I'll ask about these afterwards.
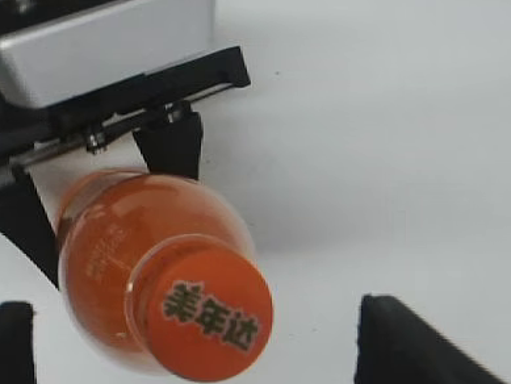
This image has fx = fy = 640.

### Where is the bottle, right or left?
Left.

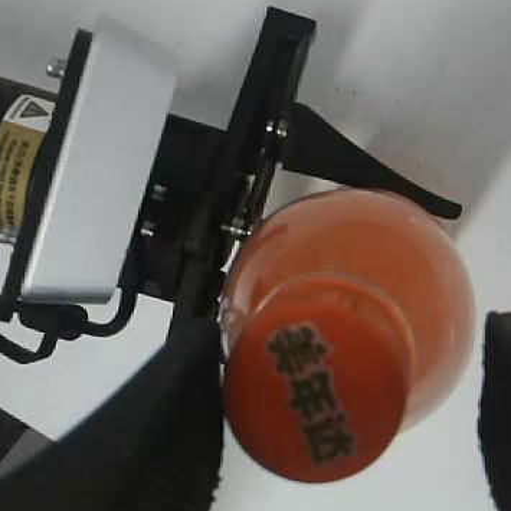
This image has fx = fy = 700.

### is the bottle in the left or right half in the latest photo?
Right.

